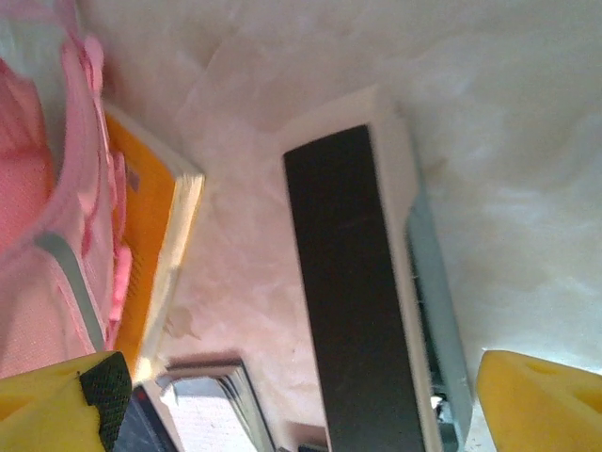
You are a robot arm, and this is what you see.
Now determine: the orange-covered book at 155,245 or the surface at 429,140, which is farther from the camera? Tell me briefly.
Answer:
the orange-covered book at 155,245
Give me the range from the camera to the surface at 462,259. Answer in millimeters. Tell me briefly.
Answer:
157 mm.
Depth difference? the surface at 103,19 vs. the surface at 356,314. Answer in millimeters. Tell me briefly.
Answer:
130 mm behind.
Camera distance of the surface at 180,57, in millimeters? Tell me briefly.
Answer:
222 mm from the camera.
